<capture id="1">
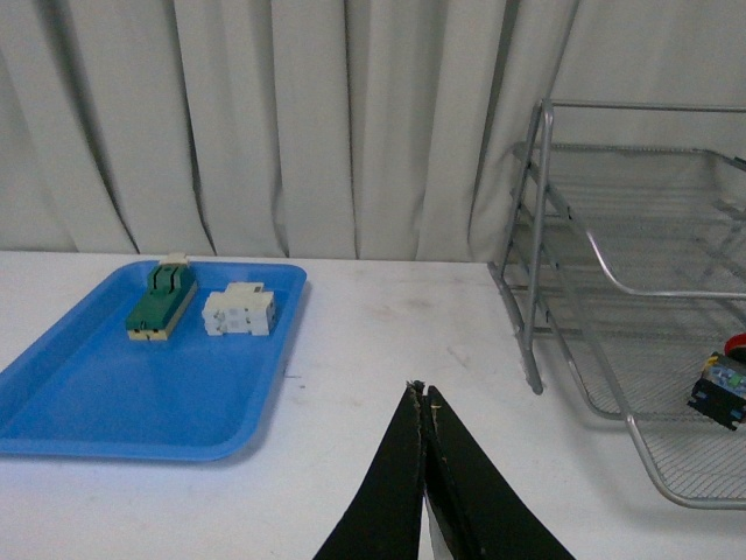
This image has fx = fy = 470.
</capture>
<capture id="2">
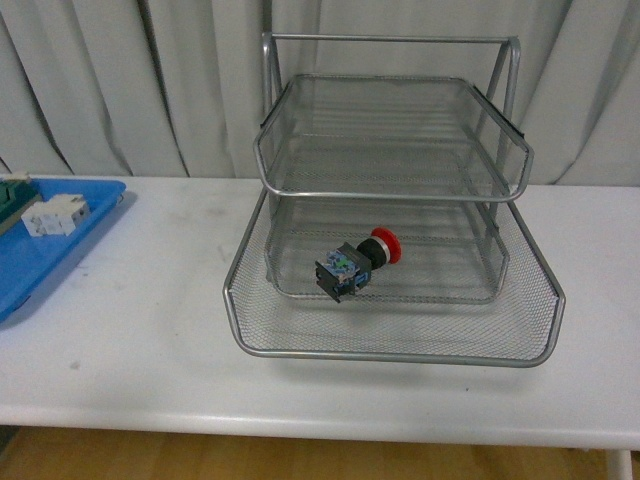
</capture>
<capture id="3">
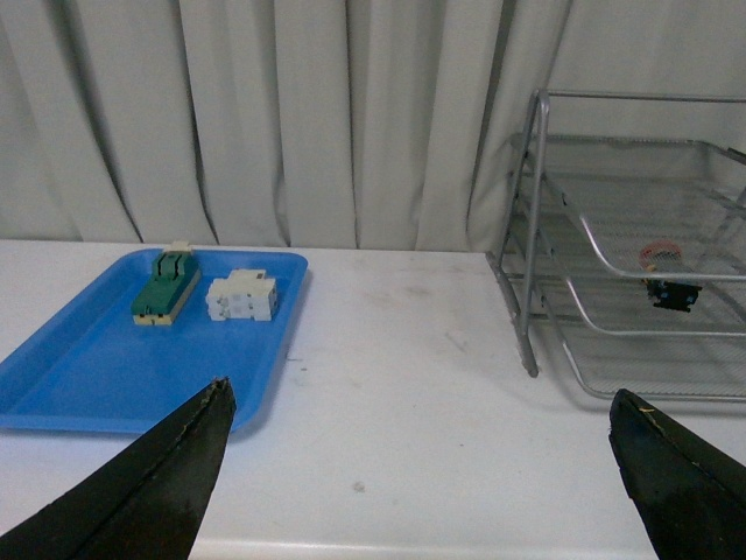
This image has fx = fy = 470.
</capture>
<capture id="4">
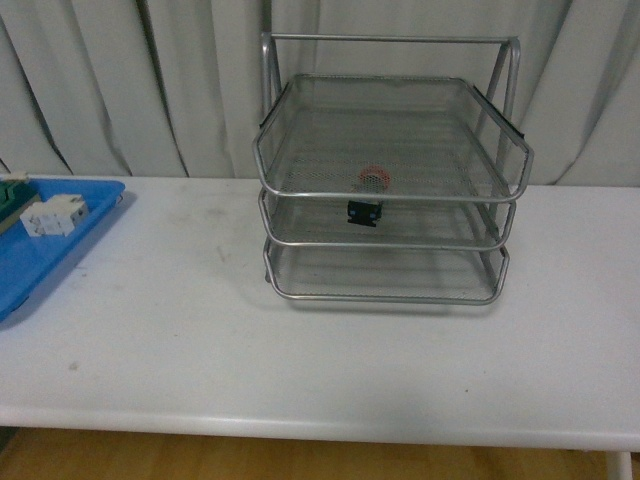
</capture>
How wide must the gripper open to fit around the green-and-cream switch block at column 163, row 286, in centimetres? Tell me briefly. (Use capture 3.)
Best guess: 5.2 centimetres.
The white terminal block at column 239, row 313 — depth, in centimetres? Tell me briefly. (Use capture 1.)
Roughly 54.2 centimetres.
